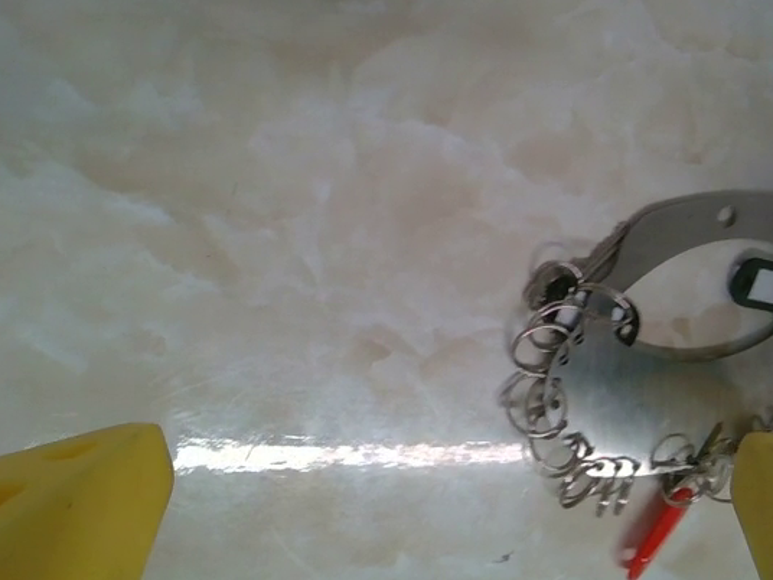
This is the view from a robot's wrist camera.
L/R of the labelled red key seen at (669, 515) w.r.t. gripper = right
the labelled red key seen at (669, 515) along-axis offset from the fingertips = 10.8 centimeters
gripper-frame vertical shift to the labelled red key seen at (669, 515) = down by 14.8 centimeters
